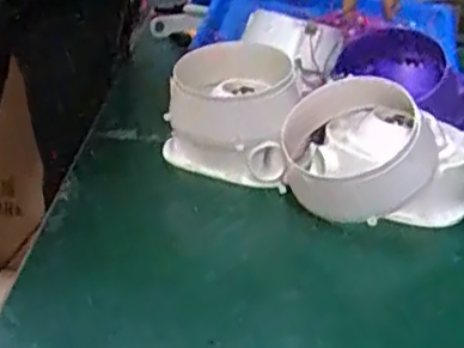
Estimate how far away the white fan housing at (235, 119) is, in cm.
75.2
